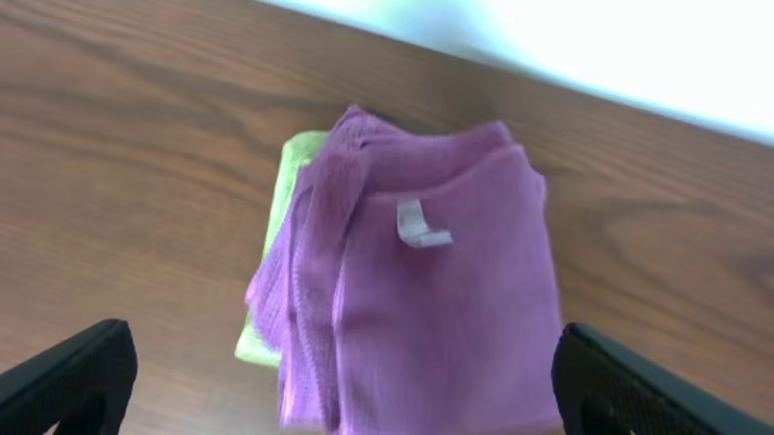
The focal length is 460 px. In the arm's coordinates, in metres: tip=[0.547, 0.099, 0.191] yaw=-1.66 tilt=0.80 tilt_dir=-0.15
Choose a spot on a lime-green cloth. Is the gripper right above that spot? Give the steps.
Lime-green cloth: pixel (302, 146)
Where the gripper would land: (317, 345)
Error right in the image ≈ -0.012 m
Error up in the image ≈ 0.121 m
Image right, in the arm's axes = (cos(yaw), sin(yaw)) = (cos(-1.66), sin(-1.66)) = (-0.089, -0.996)
Image up, in the arm's axes = (-sin(yaw), cos(yaw)) = (0.996, -0.089)
Move = error right × image right + error up × image up = -0.012 × (-0.089, -0.996) + 0.121 × (0.996, -0.089) = (0.122, 0.001) m
Target = tip + move = (0.547, 0.099) + (0.122, 0.001) = (0.669, 0.100) m
Distance to move = √(0.122² + 0.001²) = 0.122 m
Lined up (within 0.02 m)? 0.122 ≥ 0.02, so no
